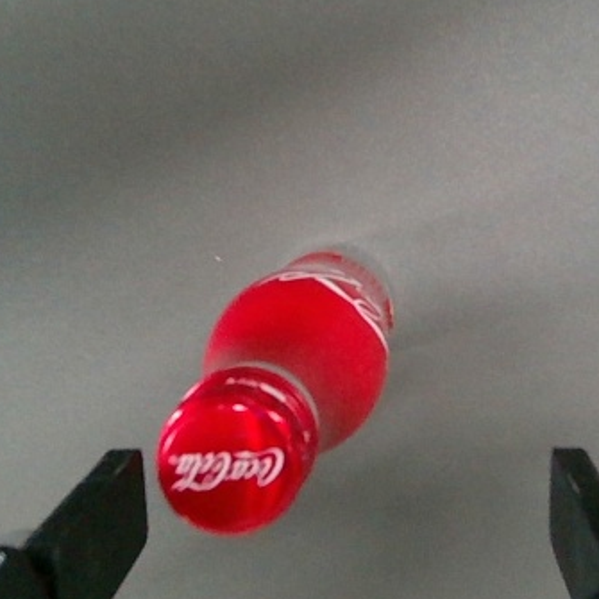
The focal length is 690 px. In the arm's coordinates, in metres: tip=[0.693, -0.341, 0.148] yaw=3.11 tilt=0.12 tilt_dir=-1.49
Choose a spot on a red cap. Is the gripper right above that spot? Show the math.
Red cap: pixel (231, 464)
Where the gripper would land: (346, 438)
Gap right in the image ≈ -0.016 m
Gap up in the image ≈ 0.012 m (measured in the arm's xy plane; from this camera angle, the point appears below the landing spot)
Image right, in the arm's axes = (cos(yaw), sin(yaw)) = (cos(3.11), sin(3.11)) = (-1.000, 0.032)
Image up, in the arm's axes = (-sin(yaw), cos(yaw)) = (-0.032, -1.000)
Move = gap right × image right + gap up × image up = -0.016 × (-1.000, 0.032) + 0.012 × (-0.032, -1.000) = (0.016, -0.013) m
Goal = tip + move = (0.693, -0.341) + (0.016, -0.013) = (0.709, -0.354) m
Distance to move = √(0.016² + (-0.013)²) = 0.021 m
Lined up (within 0.02 m)? 0.021 ≥ 0.02, so no
